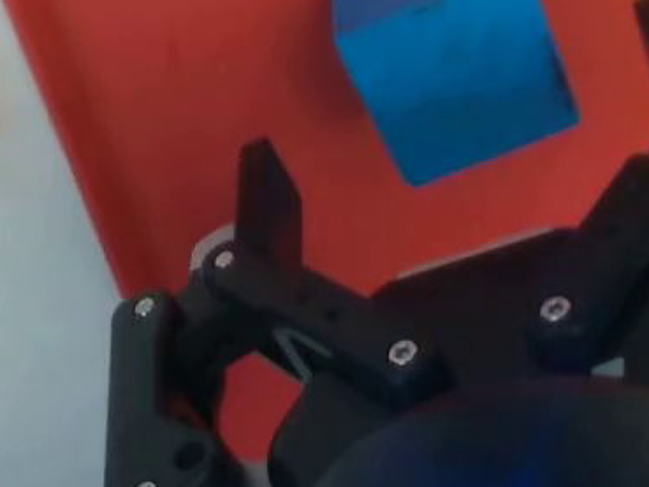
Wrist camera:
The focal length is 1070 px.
- the block at (449, 34) or the spot at pixel (204, 101) in front: The block at (449, 34).
- the spot at pixel (99, 58) depth (from camera): 32.0 centimetres.
- the spot at pixel (431, 69) observed depth: 24.2 centimetres.
- closer to camera (the spot at pixel (201, 113) vs the spot at pixel (537, 32)): The spot at pixel (537, 32).
- the spot at pixel (37, 55) camera range: 30.6 centimetres.
- measured depth of the spot at pixel (37, 27): 30.6 centimetres.
- distance the block at (449, 34) to the spot at pixel (37, 27): 13.0 centimetres.
